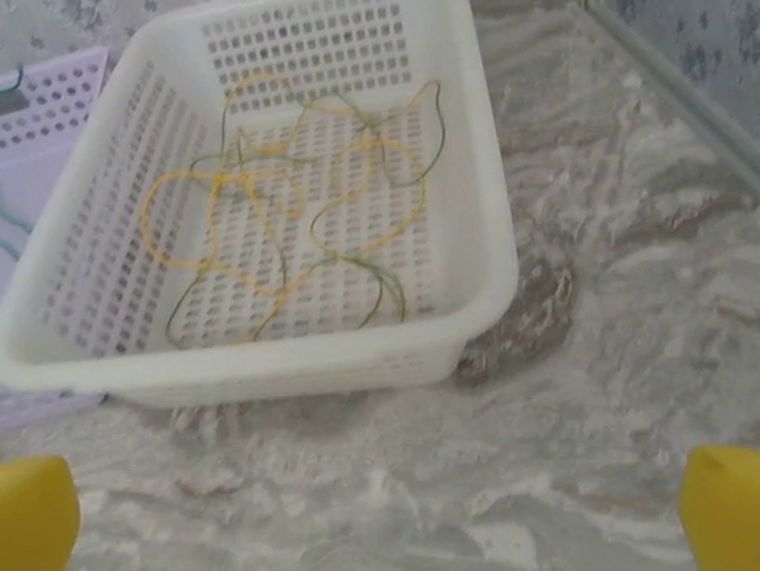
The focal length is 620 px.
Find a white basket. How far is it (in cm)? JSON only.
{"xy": [363, 34], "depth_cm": 50.8}
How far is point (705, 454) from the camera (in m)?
0.09
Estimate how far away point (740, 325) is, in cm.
34.1
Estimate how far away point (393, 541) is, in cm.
30.6
